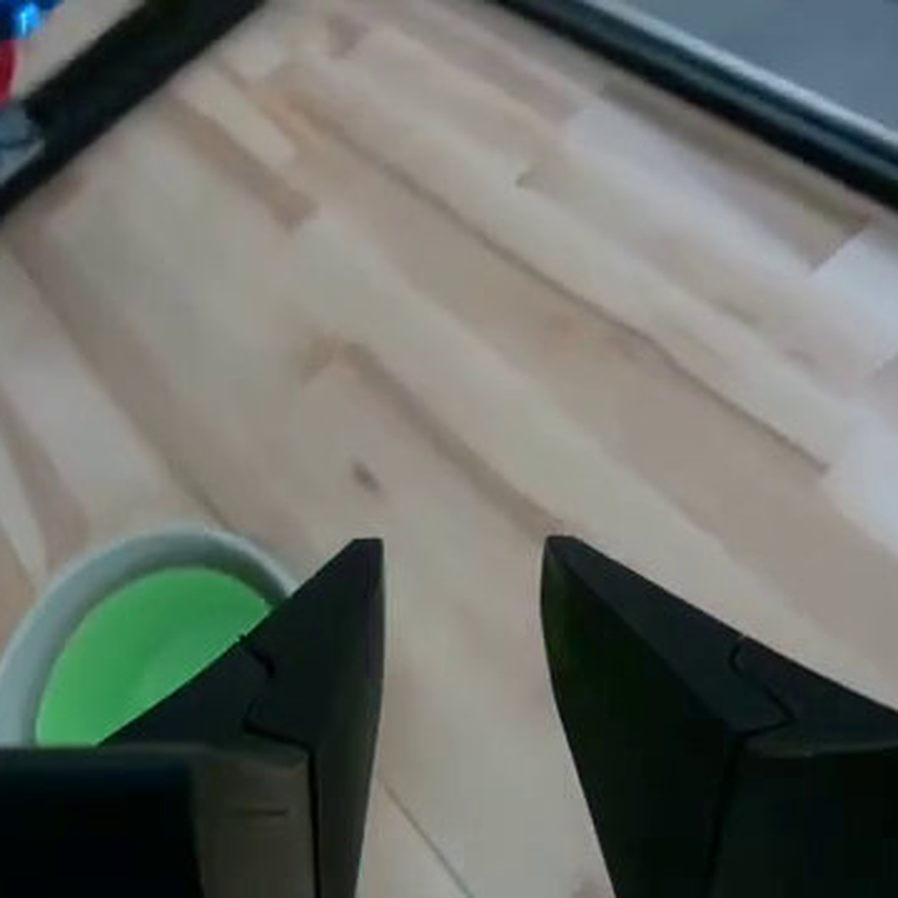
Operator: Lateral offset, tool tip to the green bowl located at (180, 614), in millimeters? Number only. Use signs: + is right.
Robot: -110
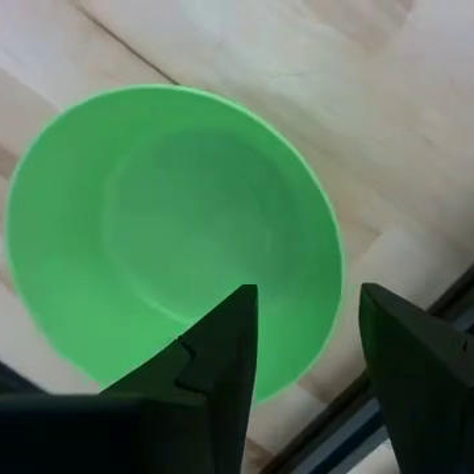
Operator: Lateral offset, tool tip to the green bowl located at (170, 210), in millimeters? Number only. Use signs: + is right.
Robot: -56
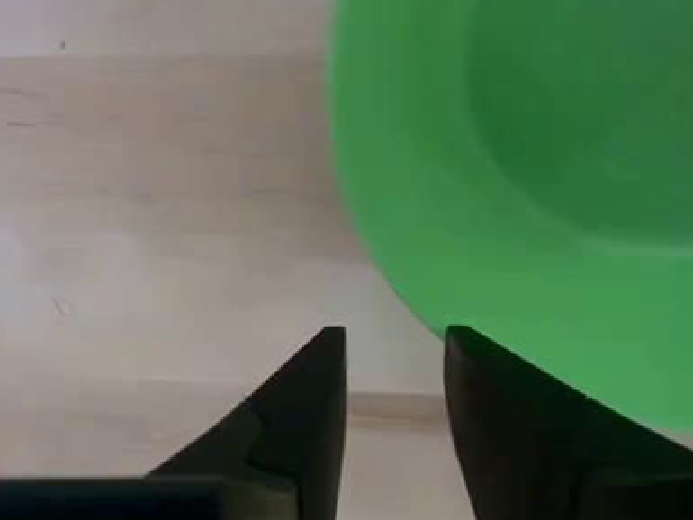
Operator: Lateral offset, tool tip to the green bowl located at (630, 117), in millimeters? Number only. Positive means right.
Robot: +51
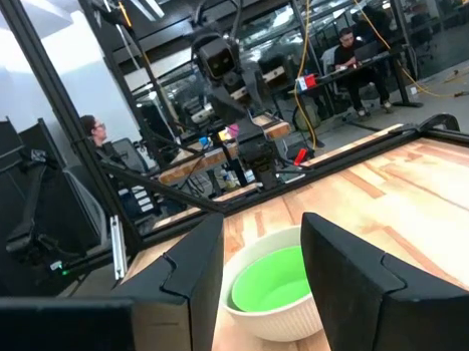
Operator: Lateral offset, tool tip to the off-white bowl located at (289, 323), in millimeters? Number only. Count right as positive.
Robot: +34
